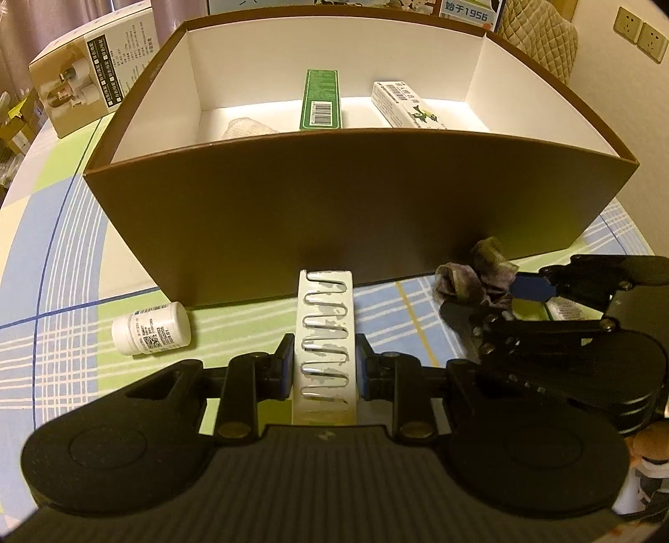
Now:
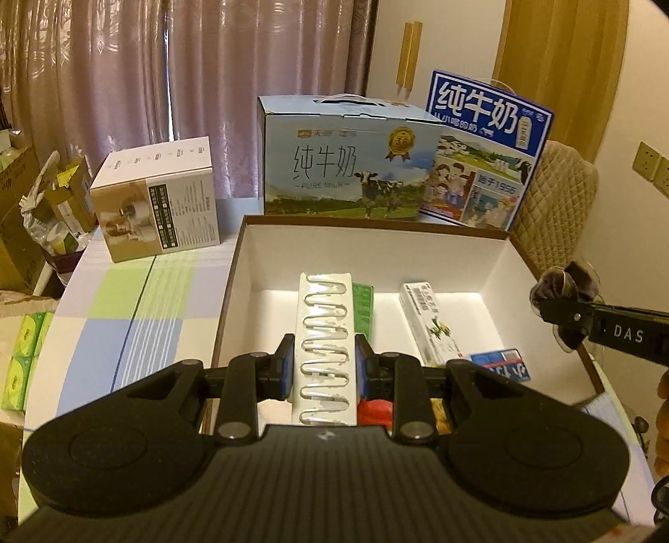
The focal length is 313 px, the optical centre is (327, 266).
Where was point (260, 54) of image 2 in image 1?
out of view
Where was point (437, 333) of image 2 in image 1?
[422, 117]
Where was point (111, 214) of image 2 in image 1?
[51, 83]
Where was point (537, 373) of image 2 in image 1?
hidden
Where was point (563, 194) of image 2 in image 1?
[541, 43]
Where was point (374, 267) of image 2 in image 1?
[338, 62]
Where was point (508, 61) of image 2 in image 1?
out of view
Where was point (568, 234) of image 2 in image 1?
hidden
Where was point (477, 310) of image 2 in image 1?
[465, 115]
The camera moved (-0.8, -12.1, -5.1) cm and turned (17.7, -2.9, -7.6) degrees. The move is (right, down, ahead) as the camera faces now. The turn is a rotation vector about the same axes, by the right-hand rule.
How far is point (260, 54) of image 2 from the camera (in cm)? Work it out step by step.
Same point in image 1: out of view, so can't triangulate
Estimated depth ~ 106.8 cm
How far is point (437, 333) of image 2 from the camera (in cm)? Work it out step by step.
Same point in image 1: (422, 117)
Lens distortion: too large to triangulate
Estimated depth ~ 34.6 cm
